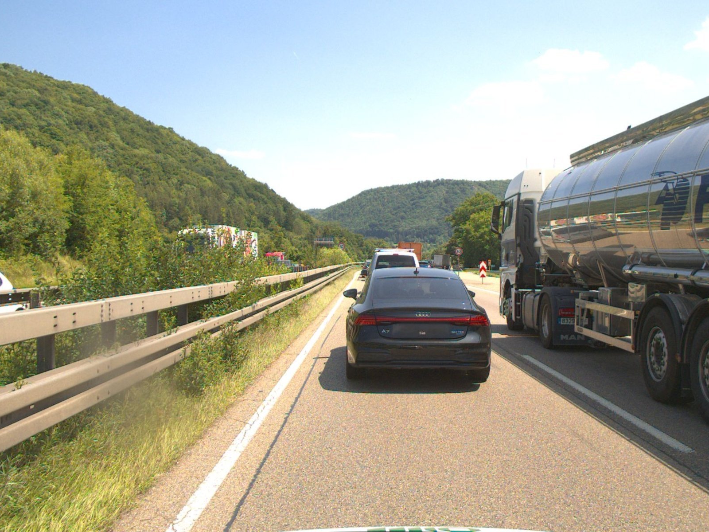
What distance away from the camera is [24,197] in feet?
178

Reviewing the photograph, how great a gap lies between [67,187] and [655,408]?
6778 cm

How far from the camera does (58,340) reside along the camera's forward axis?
19.3ft

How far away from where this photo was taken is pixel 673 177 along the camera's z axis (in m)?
8.14

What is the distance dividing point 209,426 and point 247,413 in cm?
67

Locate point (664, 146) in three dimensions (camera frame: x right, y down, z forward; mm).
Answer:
(3784, -1385, 8583)

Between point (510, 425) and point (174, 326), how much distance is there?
4.51 meters

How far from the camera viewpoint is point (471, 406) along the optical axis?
7439 millimetres

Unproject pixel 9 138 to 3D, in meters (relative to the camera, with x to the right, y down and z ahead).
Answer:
(-25.57, -8.98, 54.18)

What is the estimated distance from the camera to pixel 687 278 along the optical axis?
7798 millimetres

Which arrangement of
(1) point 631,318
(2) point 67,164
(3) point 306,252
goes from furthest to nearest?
(2) point 67,164
(3) point 306,252
(1) point 631,318

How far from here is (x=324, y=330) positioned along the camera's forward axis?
15.5m

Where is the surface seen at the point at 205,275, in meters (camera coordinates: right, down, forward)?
(-2.09, 0.12, 10.13)

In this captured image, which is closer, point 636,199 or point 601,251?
point 636,199

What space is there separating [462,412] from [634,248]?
389 cm

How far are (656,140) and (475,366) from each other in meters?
3.95

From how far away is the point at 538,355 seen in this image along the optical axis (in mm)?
11513

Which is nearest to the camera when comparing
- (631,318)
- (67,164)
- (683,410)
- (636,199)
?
(683,410)

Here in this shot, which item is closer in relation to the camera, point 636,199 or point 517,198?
point 636,199

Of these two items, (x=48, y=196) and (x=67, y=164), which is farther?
(x=67, y=164)

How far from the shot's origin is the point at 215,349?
8.26 metres

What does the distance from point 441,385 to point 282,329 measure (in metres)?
5.39

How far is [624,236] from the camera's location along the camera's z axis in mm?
9883
